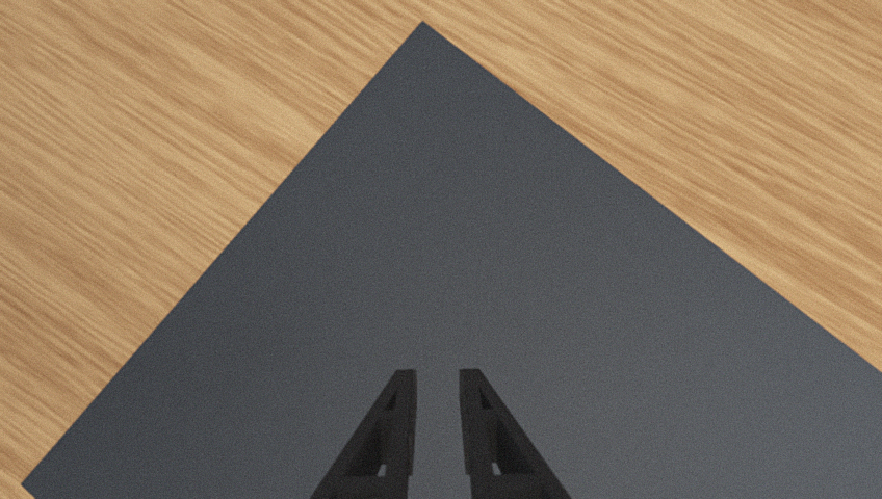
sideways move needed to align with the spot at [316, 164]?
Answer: 4.4 cm left
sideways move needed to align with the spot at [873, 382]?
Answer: 14.9 cm right
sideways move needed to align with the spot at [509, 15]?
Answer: 2.8 cm right
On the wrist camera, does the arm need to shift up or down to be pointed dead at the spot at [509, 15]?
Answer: Up
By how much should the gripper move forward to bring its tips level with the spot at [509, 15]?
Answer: 13.3 cm
